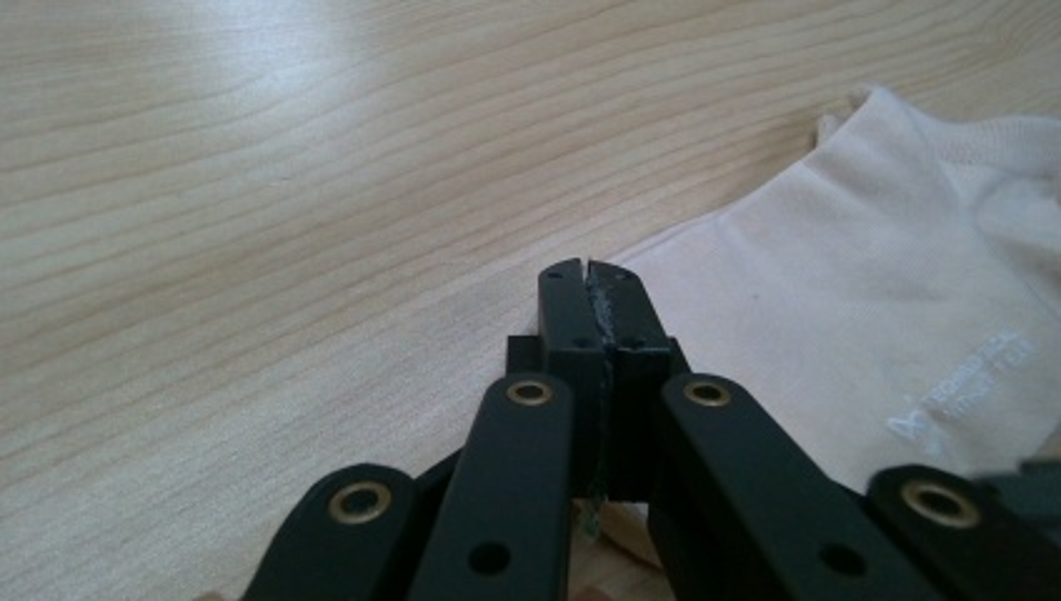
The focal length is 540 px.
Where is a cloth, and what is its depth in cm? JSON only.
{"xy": [879, 301], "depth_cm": 12.3}
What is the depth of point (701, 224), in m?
0.13
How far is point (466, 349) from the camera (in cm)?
10.7
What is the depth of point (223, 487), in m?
0.09
